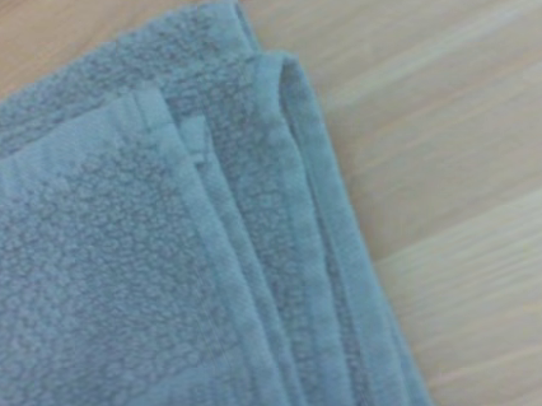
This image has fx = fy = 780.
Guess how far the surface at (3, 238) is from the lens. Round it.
22 centimeters
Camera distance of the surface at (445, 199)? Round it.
22 centimeters
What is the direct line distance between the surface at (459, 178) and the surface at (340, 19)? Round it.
6 centimeters
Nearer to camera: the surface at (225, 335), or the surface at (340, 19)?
the surface at (225, 335)
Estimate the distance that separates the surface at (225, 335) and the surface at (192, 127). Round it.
6 centimeters
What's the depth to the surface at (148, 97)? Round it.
22 centimeters
